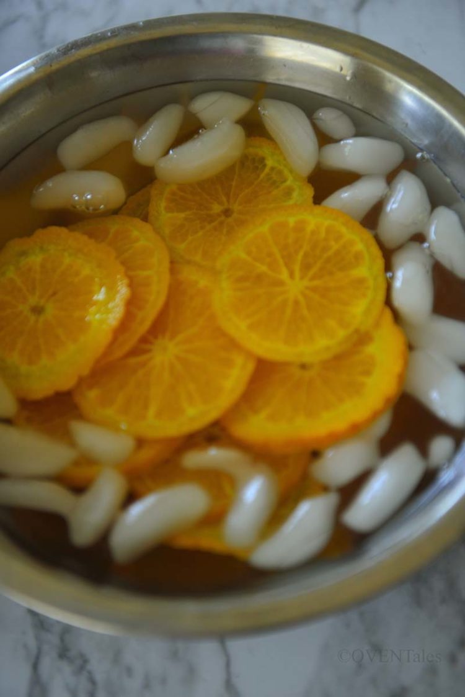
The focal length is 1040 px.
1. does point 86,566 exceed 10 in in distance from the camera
Yes
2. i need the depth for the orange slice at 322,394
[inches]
Approximately 14.3 in
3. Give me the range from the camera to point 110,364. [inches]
Approximately 14.7 in
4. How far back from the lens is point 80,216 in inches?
Approximately 16.5 in
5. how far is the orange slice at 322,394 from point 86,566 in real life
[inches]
Approximately 3.9 in
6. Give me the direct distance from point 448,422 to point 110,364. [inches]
Approximately 4.8 in
